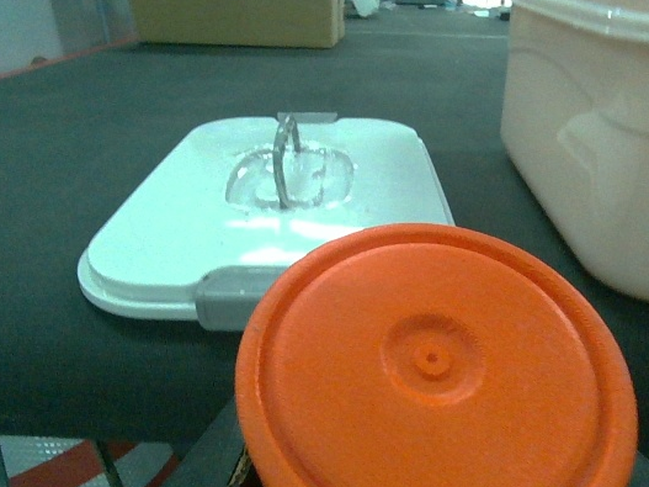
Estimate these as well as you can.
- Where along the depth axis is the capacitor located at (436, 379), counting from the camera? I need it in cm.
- I'd say 6.2 centimetres.
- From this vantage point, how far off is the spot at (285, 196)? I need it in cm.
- Estimated at 36.9 centimetres.
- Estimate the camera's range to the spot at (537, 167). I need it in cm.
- Somewhere near 36.2 centimetres.
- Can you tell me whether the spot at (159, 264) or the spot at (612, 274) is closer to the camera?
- The spot at (612, 274) is the nearer one.
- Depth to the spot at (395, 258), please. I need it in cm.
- Roughly 7.0 centimetres.
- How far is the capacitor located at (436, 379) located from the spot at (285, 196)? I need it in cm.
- Approximately 31.4 centimetres.
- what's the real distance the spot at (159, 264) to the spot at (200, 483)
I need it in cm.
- I get 25.0 centimetres.
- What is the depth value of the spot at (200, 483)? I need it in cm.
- Looks like 6.2 centimetres.
